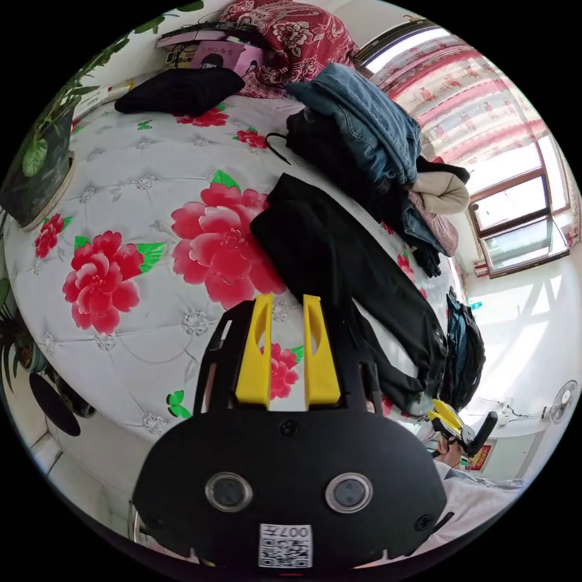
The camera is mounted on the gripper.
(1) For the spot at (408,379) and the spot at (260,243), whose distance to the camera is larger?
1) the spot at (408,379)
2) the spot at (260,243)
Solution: 1) the spot at (408,379)
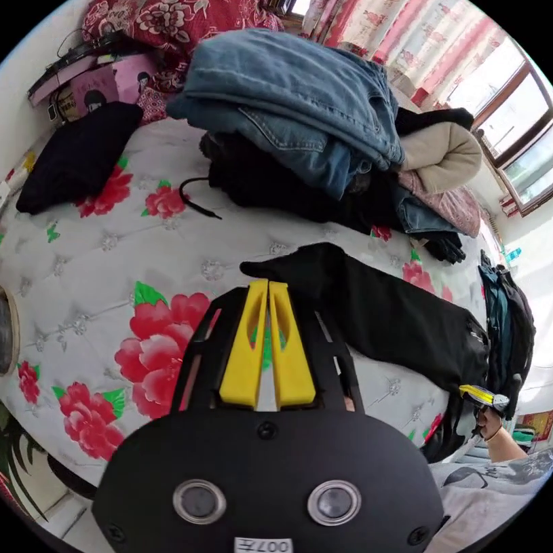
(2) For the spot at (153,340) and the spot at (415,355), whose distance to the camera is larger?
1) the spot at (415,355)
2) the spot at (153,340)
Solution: 1) the spot at (415,355)
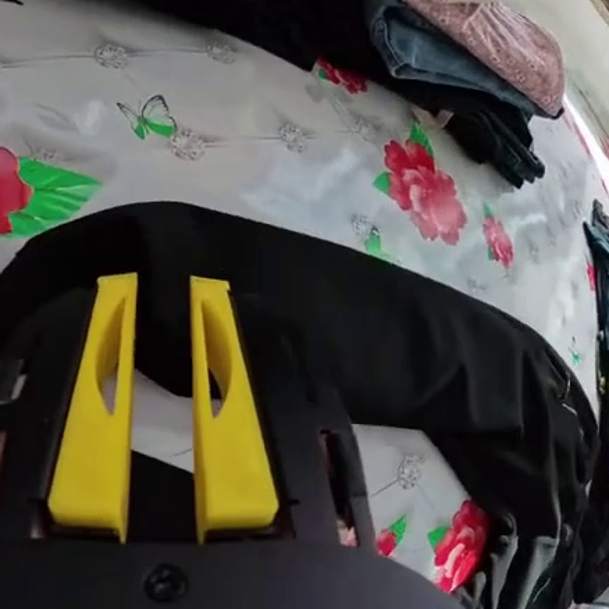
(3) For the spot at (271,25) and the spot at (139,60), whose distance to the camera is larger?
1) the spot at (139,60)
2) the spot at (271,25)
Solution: 2) the spot at (271,25)
